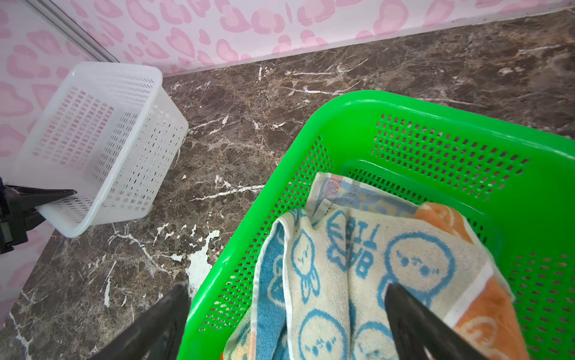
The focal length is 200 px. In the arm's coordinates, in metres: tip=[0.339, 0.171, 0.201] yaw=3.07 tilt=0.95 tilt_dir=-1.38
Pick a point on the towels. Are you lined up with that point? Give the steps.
Towels: at (358, 265)
Going straight down, the gripper lands at: (322, 288)
Offset right in the image ≈ 0.033 m
Offset up in the image ≈ 0.017 m
Image right, in the arm's axes = (cos(yaw), sin(yaw)) = (cos(3.07), sin(3.07)) = (-0.997, 0.072)
Image up, in the arm's axes = (-sin(yaw), cos(yaw)) = (-0.072, -0.997)
Move = offset right × image right + offset up × image up = 0.033 × (-0.997, 0.072) + 0.017 × (-0.072, -0.997) = (-0.034, -0.015) m
New position = tip + move = (0.339, 0.171) + (-0.034, -0.015) = (0.305, 0.156) m
Length of the move = √((-0.034)² + (-0.015)²) = 0.037 m
Lined up (within 0.02 m)? 0.037 ≥ 0.02, so no
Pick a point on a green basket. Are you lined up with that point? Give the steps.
Green basket: at (451, 140)
Going straight down, the gripper lands at: (322, 288)
Offset right in the image ≈ 0.134 m
Offset up in the image ≈ 0.119 m
Image right, in the arm's axes = (cos(yaw), sin(yaw)) = (cos(3.07), sin(3.07)) = (-0.997, 0.072)
Image up, in the arm's axes = (-sin(yaw), cos(yaw)) = (-0.072, -0.997)
Move = offset right × image right + offset up × image up = 0.134 × (-0.997, 0.072) + 0.119 × (-0.072, -0.997) = (-0.142, -0.109) m
New position = tip + move = (0.339, 0.171) + (-0.142, -0.109) = (0.197, 0.062) m
Length of the move = √((-0.142)² + (-0.109)²) = 0.179 m
Lined up (within 0.02 m)? 0.179 ≥ 0.02, so no
